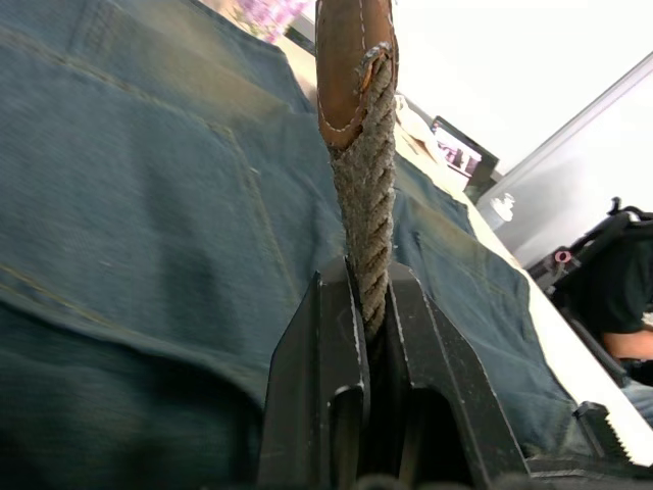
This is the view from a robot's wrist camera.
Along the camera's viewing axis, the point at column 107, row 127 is 0.175 metres out.
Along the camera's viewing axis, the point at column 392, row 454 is 0.064 metres out.
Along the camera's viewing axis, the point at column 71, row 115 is 0.164 metres out.
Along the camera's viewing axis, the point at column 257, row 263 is 0.187 metres out.
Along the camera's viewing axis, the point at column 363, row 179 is 0.072 metres out.
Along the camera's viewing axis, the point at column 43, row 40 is 0.181 metres out.
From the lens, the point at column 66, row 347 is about 0.107 metres away.
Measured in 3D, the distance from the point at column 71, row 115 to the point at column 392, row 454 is 0.176 metres.
